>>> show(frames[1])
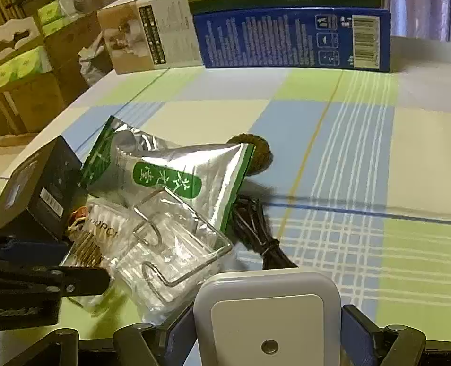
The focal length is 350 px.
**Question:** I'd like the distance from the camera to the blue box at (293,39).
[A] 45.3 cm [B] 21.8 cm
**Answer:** [A]

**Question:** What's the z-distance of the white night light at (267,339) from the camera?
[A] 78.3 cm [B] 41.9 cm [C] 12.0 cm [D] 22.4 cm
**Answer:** [C]

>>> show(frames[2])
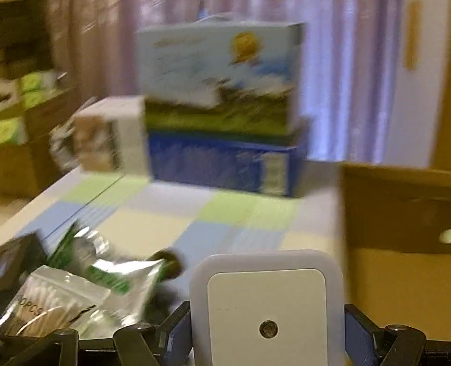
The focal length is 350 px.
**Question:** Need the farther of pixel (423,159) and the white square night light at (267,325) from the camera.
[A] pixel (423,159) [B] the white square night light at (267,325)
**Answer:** [A]

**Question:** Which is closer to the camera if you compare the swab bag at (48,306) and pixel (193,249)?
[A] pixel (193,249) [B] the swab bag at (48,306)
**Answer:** [B]

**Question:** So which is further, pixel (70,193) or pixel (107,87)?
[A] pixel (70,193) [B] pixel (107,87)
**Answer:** [B]

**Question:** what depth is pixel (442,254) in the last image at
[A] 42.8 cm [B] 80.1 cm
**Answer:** [A]

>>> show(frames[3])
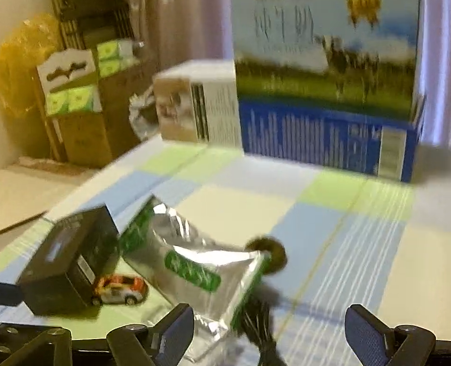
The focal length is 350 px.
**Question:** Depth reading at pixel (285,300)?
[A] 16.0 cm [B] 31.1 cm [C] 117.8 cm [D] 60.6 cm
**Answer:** [B]

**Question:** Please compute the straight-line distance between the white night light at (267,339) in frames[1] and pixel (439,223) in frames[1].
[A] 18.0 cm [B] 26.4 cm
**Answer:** [A]

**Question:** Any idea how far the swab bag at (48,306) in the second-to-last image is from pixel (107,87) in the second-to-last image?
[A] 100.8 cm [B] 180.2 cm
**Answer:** [B]

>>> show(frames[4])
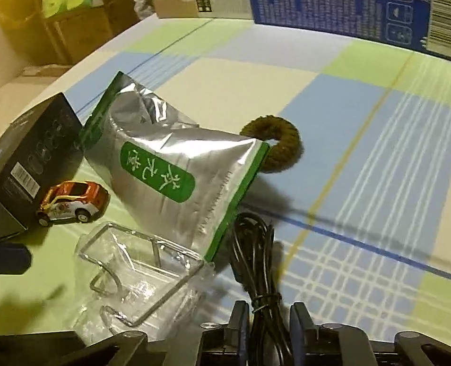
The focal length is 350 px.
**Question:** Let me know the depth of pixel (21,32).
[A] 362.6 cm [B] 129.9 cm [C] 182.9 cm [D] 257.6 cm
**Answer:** [B]

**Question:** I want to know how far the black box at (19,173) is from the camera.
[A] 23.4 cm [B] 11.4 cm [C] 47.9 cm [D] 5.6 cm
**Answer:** [A]

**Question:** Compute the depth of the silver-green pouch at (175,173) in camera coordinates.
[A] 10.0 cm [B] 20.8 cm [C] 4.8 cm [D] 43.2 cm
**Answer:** [B]

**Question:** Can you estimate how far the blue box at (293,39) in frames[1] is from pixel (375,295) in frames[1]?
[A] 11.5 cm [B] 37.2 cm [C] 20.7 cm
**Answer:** [B]

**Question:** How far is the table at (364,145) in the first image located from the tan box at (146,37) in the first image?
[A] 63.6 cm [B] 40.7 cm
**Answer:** [B]

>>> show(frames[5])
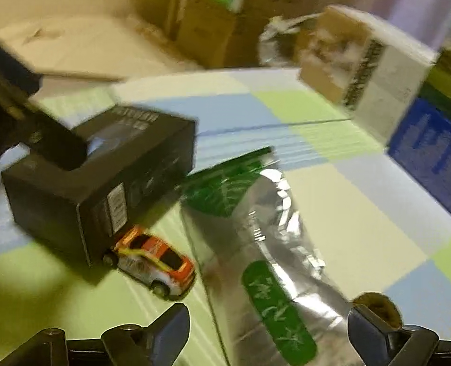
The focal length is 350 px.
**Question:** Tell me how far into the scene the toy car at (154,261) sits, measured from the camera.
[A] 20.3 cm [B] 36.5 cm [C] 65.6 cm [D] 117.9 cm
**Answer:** [A]

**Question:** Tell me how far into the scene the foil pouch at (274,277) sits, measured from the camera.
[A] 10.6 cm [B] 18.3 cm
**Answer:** [B]

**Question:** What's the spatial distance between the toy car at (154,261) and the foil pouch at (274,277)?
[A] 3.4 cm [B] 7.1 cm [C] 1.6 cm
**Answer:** [B]

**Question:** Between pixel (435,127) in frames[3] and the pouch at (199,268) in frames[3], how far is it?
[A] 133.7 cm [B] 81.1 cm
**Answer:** [A]

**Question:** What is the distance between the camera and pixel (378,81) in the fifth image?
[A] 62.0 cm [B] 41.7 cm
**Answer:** [B]

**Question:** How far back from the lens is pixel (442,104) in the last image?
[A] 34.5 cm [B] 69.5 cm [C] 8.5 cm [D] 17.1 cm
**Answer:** [A]

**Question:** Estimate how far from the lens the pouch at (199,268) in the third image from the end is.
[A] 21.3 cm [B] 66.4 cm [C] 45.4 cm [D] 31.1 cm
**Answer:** [D]

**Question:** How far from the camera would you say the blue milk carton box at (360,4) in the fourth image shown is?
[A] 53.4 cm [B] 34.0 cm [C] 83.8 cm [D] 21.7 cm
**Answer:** [B]

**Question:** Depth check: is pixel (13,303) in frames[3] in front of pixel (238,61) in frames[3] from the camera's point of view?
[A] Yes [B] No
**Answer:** [A]

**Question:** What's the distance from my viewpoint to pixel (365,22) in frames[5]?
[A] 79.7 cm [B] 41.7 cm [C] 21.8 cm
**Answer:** [B]

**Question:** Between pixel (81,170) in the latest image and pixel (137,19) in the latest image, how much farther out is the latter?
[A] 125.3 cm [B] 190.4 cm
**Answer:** [A]

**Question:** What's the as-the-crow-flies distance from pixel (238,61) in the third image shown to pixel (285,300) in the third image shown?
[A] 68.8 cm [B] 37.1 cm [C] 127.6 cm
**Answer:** [B]

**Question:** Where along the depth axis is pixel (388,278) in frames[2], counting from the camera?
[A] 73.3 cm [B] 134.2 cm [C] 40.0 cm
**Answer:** [C]

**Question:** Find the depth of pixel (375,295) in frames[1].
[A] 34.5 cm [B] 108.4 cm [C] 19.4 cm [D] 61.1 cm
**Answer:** [C]

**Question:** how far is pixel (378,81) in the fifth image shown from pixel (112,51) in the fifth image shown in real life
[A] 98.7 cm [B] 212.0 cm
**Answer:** [A]

